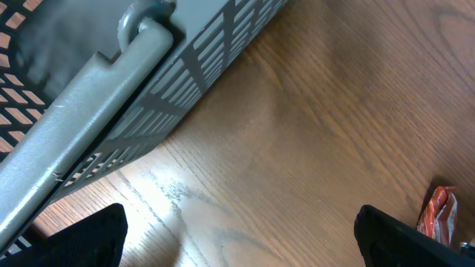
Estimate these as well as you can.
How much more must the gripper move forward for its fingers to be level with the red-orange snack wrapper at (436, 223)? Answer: 169 millimeters.
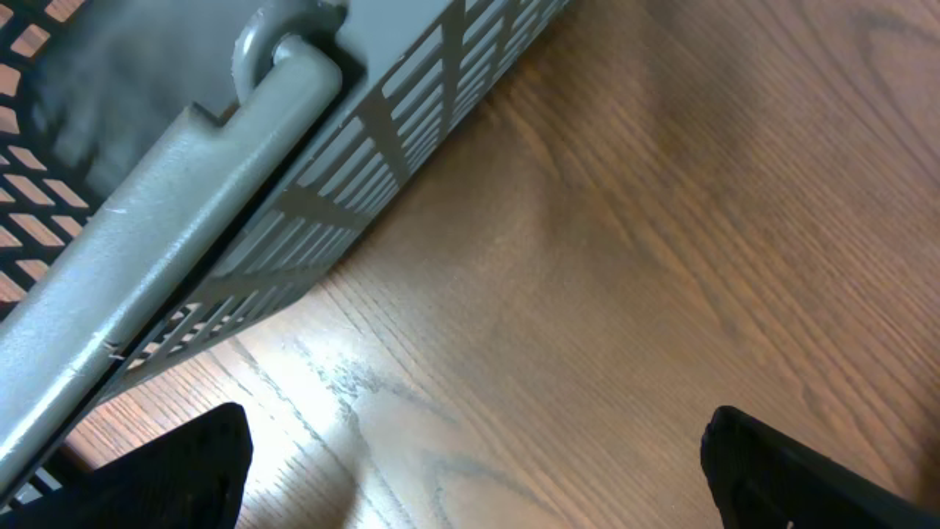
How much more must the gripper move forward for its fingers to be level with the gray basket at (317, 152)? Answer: 58 millimeters.
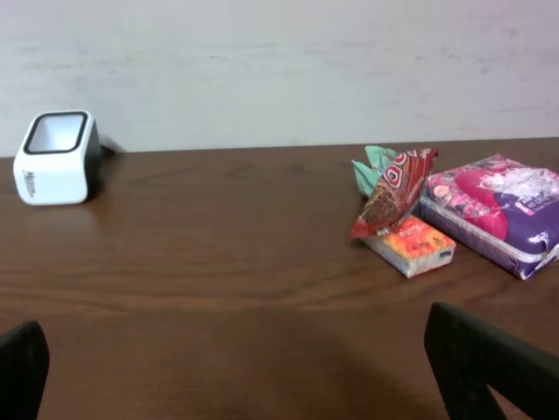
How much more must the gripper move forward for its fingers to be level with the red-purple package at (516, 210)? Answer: 233 millimeters.
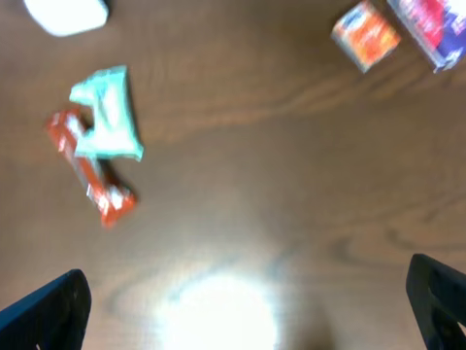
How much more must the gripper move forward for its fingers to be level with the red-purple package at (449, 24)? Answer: 350 millimeters.
